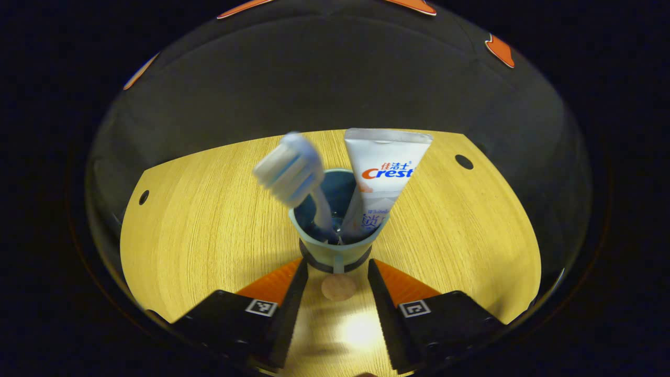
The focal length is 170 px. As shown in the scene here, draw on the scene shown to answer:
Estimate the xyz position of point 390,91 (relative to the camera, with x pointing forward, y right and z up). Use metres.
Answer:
(0.250, 0.105, 0.213)

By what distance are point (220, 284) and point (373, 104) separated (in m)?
0.435

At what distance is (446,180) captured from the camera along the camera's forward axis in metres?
0.269

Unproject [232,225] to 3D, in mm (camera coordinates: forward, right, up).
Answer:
(220, -157, -59)

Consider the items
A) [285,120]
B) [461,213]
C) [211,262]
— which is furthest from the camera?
[285,120]

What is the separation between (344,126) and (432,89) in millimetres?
218

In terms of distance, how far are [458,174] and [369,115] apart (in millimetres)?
233

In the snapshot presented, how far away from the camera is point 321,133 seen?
0.328 metres

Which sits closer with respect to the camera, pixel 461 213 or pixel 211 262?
pixel 211 262

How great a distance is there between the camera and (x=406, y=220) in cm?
22.3

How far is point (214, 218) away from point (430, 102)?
49.0 centimetres

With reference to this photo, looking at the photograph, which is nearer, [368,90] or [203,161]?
[368,90]

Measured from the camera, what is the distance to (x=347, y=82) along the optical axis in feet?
0.749

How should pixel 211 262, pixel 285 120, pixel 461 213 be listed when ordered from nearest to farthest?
pixel 211 262 → pixel 461 213 → pixel 285 120

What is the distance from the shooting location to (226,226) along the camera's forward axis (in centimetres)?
21.8

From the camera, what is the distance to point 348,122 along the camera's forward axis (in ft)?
1.042

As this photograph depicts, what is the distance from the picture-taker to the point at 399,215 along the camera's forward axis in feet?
0.742

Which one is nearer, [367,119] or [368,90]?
[368,90]

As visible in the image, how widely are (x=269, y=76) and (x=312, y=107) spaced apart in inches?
4.20

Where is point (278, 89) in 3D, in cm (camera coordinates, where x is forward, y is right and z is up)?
(22.2, -9.4, 19.7)

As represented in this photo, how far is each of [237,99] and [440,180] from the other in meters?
0.409

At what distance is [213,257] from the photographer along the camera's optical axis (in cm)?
18.5

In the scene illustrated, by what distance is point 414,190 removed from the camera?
254 mm
